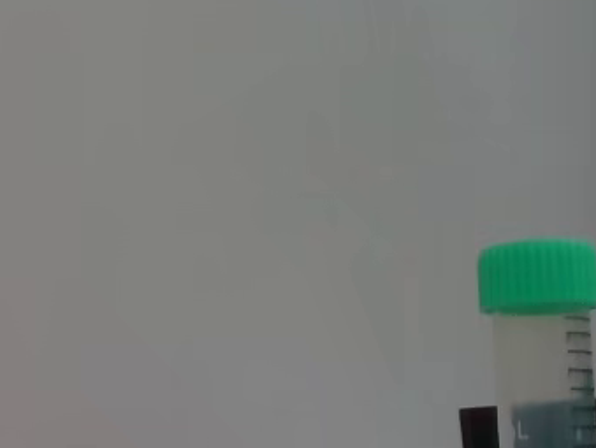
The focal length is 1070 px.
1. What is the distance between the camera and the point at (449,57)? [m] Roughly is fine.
0.68 m.
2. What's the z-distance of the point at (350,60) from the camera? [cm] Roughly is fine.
60 cm.
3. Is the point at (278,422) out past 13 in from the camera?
Yes.
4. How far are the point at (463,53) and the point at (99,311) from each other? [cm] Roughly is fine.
35 cm.
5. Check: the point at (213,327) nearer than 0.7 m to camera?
Yes.
